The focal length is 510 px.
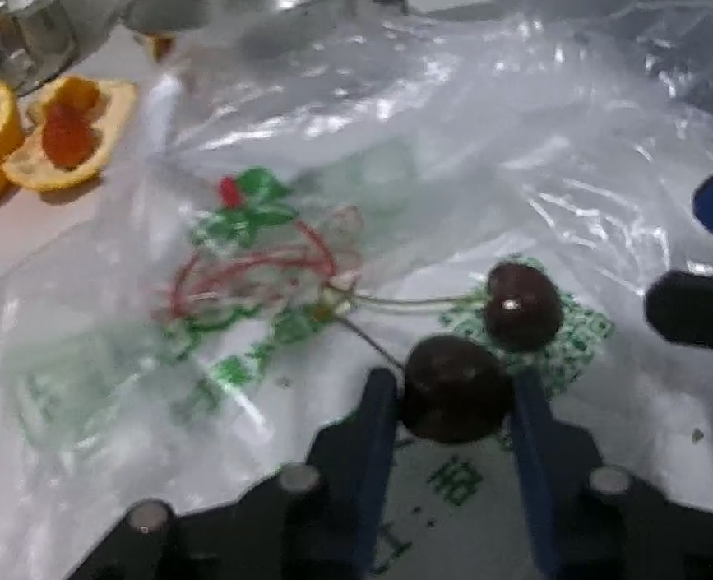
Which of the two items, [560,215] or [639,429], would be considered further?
[560,215]

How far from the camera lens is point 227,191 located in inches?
5.77

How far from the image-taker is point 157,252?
13.9 centimetres

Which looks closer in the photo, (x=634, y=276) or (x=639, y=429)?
(x=639, y=429)

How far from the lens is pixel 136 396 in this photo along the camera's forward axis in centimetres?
13.0

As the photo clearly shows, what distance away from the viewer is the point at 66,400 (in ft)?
0.393

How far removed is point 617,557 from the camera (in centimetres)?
6.2

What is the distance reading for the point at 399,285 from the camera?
0.581 ft

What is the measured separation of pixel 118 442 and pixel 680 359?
17.7 centimetres

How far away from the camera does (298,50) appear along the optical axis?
0.461 ft

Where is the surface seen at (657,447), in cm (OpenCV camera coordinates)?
(9.0, 5.1, 13.0)

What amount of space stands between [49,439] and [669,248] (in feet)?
0.678

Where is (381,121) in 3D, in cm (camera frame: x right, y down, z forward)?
(0.6, -5.1, 14.7)

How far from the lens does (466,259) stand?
0.179 metres

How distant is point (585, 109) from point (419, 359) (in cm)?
10.0

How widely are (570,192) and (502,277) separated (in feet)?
0.146

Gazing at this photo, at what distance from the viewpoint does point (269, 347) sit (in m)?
0.168

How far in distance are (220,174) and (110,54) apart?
1.099 ft

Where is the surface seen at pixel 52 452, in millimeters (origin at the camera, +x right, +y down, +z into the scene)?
(-85, 44, 114)

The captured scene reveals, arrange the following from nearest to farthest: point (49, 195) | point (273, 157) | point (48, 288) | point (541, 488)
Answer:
point (541, 488) → point (48, 288) → point (273, 157) → point (49, 195)

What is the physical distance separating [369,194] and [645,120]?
3.90 inches

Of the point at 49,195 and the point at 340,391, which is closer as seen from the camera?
the point at 340,391

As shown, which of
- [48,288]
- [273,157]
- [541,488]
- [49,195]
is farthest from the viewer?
[49,195]
